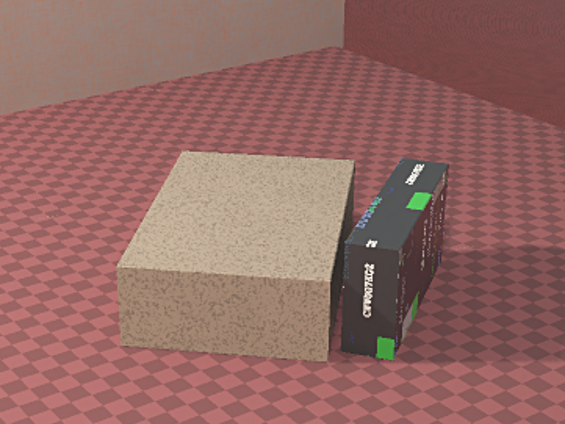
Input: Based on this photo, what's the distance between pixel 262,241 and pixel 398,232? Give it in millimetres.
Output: 92 mm.
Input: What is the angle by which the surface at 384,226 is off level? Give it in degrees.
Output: 0 deg.
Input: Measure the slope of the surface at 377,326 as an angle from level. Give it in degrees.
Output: 90 deg.
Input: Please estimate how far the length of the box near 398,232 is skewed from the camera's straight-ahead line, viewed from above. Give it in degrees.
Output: 18 deg.
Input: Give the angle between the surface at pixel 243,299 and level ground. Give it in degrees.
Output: 90 deg.
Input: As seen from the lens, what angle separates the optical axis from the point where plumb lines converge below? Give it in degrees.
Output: 66 deg.
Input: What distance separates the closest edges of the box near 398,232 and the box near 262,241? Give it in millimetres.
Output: 7 mm.
